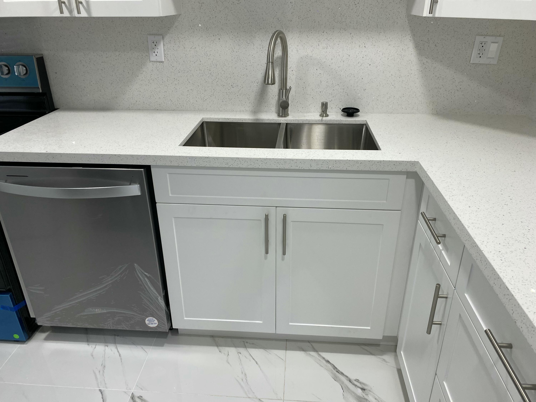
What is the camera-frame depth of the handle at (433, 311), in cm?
112.9
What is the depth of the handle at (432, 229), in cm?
118.1
